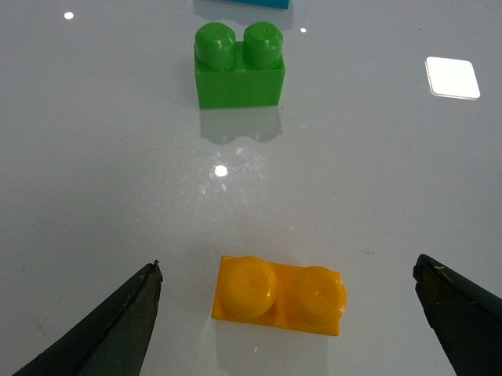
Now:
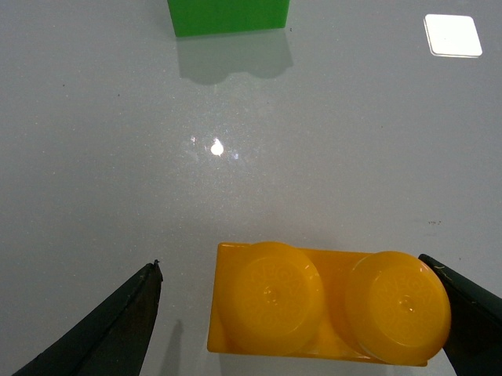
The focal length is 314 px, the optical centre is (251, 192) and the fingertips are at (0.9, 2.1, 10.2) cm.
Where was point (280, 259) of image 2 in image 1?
[255, 265]
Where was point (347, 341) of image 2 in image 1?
[291, 315]
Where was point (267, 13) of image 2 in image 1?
[266, 94]
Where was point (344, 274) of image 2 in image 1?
[291, 277]
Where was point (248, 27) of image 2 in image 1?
[251, 103]
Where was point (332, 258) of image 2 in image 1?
[287, 269]
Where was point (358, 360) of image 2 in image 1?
[297, 328]
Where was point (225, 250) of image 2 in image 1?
[225, 260]
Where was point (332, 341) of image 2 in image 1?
[284, 316]
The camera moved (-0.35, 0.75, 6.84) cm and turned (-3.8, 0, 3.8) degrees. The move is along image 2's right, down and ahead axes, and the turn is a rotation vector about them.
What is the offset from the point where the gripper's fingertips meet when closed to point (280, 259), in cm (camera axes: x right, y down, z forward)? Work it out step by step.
In image 1: (255, 265)
Lens distortion: small
Without the rotation = (255, 265) rotated by (3.8, 0, -3.8) degrees = (259, 243)
Parallax in x = 259 - 280 = -21 px
Pixels from centre = 259 - 251 = 8 px
Depth = (focal length · move right - pixels from centre · move ahead) / parallax = (314 · (-0.35) - 8 · 6.84) / (-21) = (-109.9 - 54.72) / (-21) = -164.62 / (-21) = 7.8 cm
Right of the camera = (x - centre x) · depth / focal length = (280 - 251) · 7.8 / 314 = 0.7 cm
Down from the camera = (y - centre y) · depth / focal length = (259 - 192) · 7.8 / 314 = 1.7 cm
Offset = (right, down, depth) - fingertips = (0.7, 1.7, 7.8) - (0.9, 2.1, 10.2) = (-0.2, -0.4, -2.4) cm
Would the fingertips close on that exact spot? maybe
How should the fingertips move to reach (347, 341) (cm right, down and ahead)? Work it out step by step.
In image 1: (291, 315)
Lens distortion: small
Without the rotation = (291, 315) rotated by (3.8, 0, -3.8) degrees = (297, 289)
Parallax in y = 289 - 341 = -52 px
Pixels from centre = 289 - 192 = 97 px
Depth = (focal length · move down - pixels from centre · move ahead) / parallax = (314 · 0.75 - 97 · 6.84) / (-52) = (235.5 - 663.48) / (-52) = -427.98 / (-52) = 8.2 cm
Right of the camera = (x - centre x) · depth / focal length = (347 - 251) · 8.2 / 314 = 2.5 cm
Down from the camera = (y - centre y) · depth / focal length = (341 - 192) · 8.2 / 314 = 3.9 cm
Offset = (right, down, depth) - fingertips = (2.5, 3.9, 8.2) - (0.9, 2.1, 10.2) = (1.6, 1.8, -2.0) cm
Would the fingertips close on that exact spot? maybe
